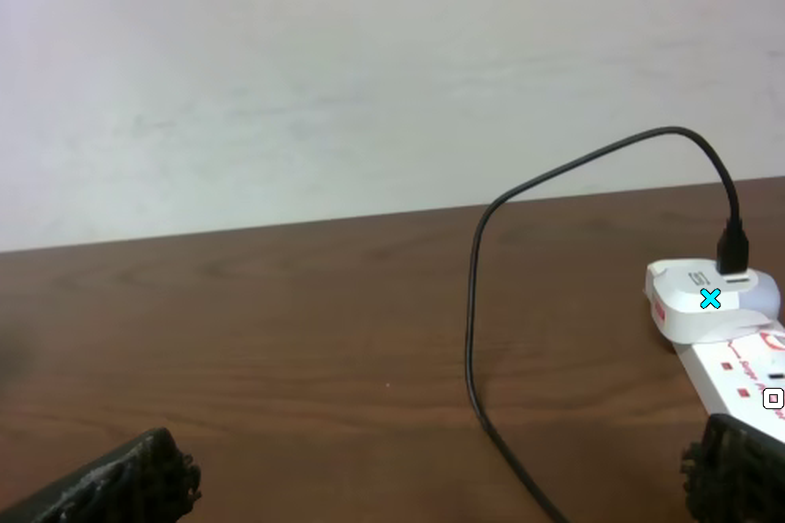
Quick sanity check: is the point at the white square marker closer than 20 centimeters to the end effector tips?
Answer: no
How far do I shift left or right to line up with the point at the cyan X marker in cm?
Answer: right 17 centimeters
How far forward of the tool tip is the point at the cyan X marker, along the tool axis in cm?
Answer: 21 centimeters
